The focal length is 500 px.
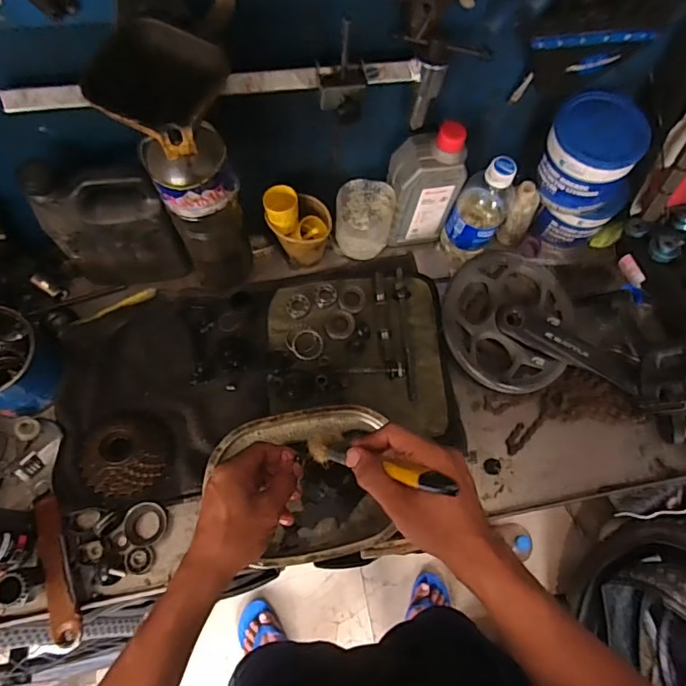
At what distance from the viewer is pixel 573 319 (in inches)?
25.46

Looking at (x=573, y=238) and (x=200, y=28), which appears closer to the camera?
(x=200, y=28)

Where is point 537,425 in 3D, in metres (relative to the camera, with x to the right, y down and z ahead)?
(0.235, 0.100, 0.609)

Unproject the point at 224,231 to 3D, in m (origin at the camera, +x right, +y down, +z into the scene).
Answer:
(-0.127, -0.120, 0.541)

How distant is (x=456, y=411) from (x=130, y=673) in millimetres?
416

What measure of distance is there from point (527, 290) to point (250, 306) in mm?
361

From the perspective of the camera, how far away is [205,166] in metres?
0.45

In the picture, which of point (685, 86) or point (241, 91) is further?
point (685, 86)

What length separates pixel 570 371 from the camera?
2.092 feet

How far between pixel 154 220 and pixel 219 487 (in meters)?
0.29

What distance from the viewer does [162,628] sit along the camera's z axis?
0.37 meters

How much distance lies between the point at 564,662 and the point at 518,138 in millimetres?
553

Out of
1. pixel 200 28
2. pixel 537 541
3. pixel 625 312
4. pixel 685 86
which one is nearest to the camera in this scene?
pixel 200 28

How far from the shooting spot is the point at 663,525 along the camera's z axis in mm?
1033

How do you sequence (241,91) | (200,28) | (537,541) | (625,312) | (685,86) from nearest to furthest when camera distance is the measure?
(200,28) → (241,91) → (685,86) → (625,312) → (537,541)

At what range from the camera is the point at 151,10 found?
0.39 metres

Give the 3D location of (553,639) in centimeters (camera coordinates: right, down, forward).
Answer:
(15.3, 21.6, 36.5)

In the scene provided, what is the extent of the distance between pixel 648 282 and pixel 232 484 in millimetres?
589

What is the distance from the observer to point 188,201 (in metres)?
0.47

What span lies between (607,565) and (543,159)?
0.99m

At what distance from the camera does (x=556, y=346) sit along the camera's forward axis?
2.013 ft

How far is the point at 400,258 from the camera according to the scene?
688 mm
